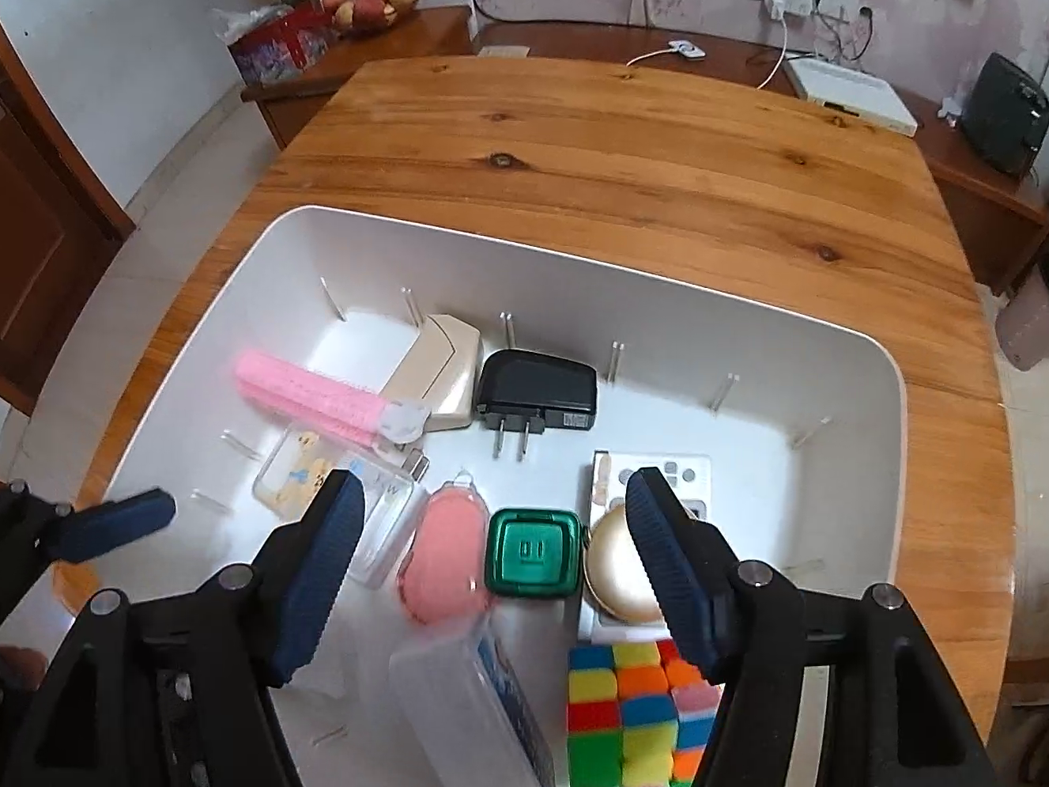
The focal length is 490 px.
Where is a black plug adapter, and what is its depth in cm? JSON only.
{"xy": [537, 391], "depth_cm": 23.4}
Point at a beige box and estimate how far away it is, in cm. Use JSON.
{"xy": [439, 369], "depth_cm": 24.6}
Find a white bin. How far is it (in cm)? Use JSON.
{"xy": [885, 393], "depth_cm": 15.0}
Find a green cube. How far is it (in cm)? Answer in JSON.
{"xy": [533, 553], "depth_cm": 18.0}
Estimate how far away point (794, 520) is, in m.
0.20
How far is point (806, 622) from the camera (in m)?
0.06
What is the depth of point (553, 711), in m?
0.17
